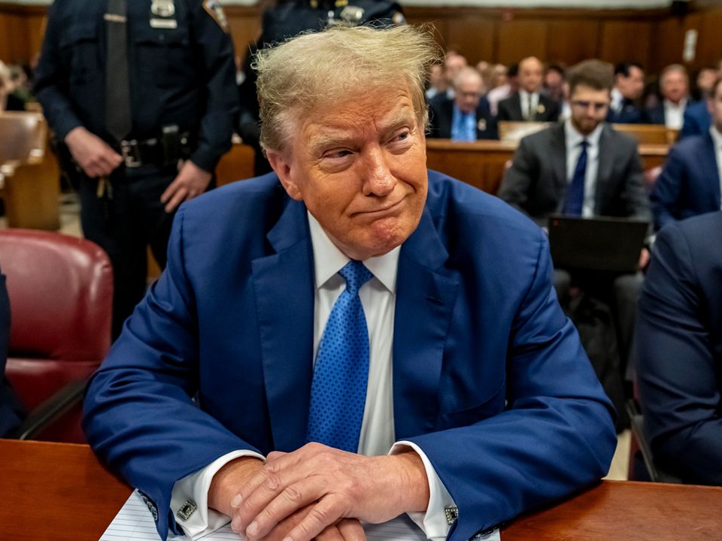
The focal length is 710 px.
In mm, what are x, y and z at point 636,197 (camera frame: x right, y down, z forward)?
(1469, -387, 3781)

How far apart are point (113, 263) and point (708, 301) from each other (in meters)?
2.13

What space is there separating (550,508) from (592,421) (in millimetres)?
174

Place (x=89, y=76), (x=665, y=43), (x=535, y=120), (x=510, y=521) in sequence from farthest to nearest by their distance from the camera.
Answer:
(x=665, y=43), (x=535, y=120), (x=89, y=76), (x=510, y=521)

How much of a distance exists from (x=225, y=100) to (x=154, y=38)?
0.33 m

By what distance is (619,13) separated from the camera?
1424 cm

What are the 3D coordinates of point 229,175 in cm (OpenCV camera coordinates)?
(-82, -60, 447)

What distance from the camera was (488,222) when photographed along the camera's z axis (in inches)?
50.0

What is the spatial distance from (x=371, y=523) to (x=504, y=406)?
0.41 metres

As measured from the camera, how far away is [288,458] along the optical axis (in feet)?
3.19

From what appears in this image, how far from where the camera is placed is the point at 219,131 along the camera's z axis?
271 centimetres

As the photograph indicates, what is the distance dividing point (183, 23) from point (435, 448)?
84.8 inches

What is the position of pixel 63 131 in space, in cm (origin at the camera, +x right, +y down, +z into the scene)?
(-109, -51, 263)

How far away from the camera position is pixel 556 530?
95 centimetres

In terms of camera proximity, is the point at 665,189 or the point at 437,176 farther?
the point at 665,189

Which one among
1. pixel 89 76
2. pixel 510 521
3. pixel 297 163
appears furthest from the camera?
pixel 89 76

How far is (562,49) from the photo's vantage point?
48.2 feet

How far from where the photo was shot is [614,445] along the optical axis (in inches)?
44.3

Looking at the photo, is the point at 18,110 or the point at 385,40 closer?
the point at 385,40

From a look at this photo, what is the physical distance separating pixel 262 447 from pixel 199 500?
316mm

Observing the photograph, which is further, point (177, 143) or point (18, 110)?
point (18, 110)

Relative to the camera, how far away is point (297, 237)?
1261 mm

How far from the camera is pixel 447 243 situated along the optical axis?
4.23 feet
